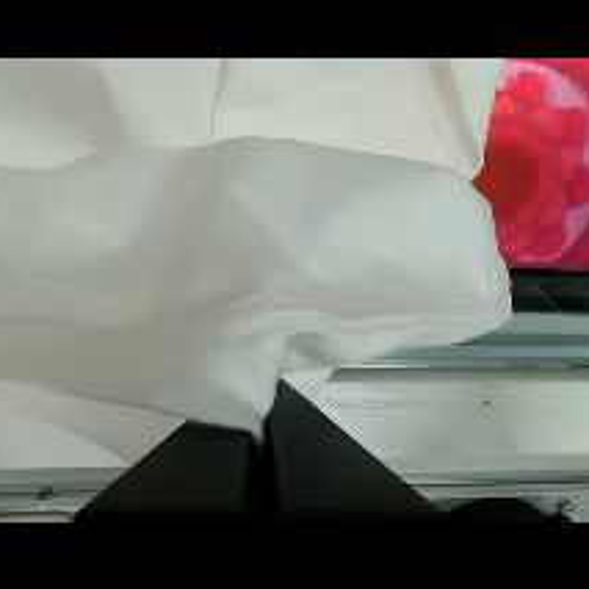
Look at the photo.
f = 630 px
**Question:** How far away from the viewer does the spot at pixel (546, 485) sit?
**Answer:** 441 mm

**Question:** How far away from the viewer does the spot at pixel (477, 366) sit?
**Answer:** 401 mm

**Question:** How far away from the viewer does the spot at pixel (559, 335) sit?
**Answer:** 400 mm

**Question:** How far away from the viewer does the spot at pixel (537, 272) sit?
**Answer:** 379 mm

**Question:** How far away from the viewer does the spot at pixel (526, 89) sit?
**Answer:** 327 mm

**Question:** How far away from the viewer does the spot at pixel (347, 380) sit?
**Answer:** 391 mm

